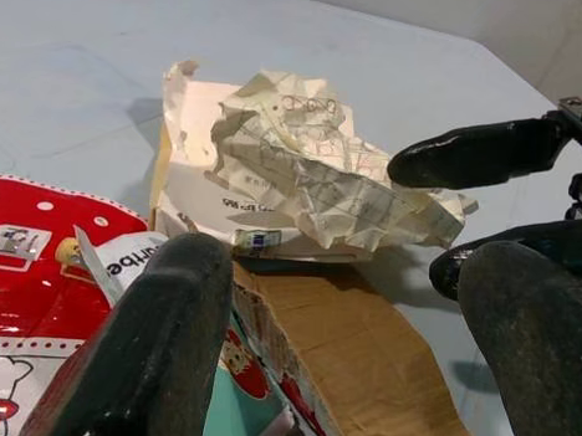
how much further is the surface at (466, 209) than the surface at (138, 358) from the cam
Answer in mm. 169 mm.
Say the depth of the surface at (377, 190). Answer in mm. 203 mm.
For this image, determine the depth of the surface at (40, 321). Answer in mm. 147 mm.
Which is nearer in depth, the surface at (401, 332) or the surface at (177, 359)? The surface at (177, 359).
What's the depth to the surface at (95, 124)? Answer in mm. 282 mm.
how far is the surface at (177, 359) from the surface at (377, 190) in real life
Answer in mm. 149 mm.
